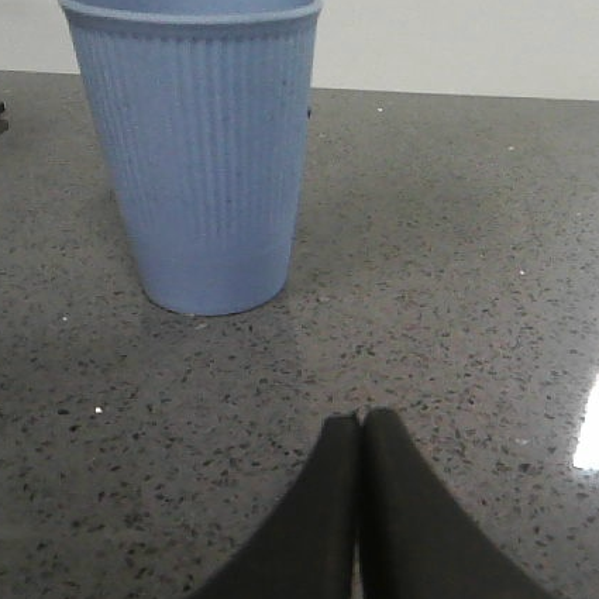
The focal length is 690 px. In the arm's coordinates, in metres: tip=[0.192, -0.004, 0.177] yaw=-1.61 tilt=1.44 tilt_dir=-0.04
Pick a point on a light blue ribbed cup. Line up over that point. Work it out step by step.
Light blue ribbed cup: at (195, 143)
Where the gripper would land: below the picture
Gap right in the picture ≈ -0.051 m
Gap up in the picture ≈ 0.121 m
Picture right, in the arm's axes = (cos(yaw), sin(yaw)) = (cos(-1.61), sin(-1.61)) = (-0.039, -0.999)
Picture up, in the arm's axes = (-sin(yaw), cos(yaw)) = (0.999, -0.039)
Move = gap right × picture right + gap up × picture up = -0.051 × (-0.039, -0.999) + 0.121 × (0.999, -0.039) = (0.123, 0.046) m
Goal = tip + move = (0.192, -0.004) + (0.123, 0.046) = (0.315, 0.042) m
Length of the move = √(0.123² + 0.046²) = 0.131 m
Lined up before the move (within 0.02 m)? 0.131 ≥ 0.02, so no
